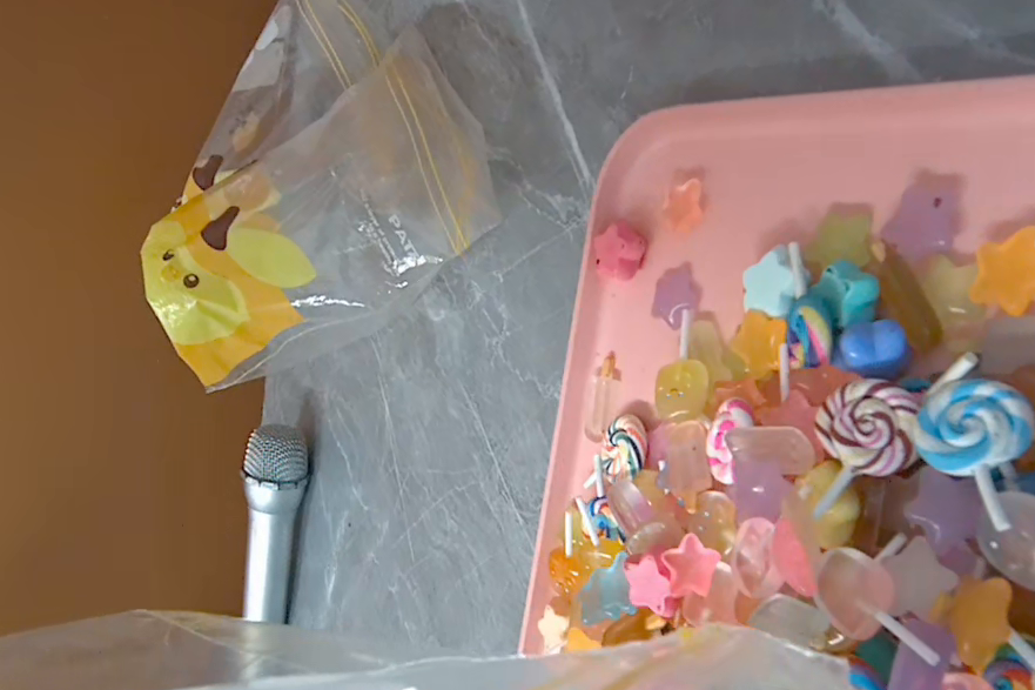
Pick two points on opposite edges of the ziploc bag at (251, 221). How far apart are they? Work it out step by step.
True size ≈ 18.9 cm
Edge pixels: (154, 308), (432, 62)
Size in the image = √((432 − 154)² + (308 − 62)²) = 371 px
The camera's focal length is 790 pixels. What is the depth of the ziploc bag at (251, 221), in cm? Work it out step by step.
Depth = focal length × true size / size in the image = 790 × 18.9 / 371 = 40.2 cm
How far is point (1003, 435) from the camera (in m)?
0.197
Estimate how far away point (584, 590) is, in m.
0.327
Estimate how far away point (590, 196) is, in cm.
36.1
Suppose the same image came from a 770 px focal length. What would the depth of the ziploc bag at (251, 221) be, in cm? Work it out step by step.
Depth = focal length × true size / size in the image = 770 × 18.9 / 371 = 39.2 cm
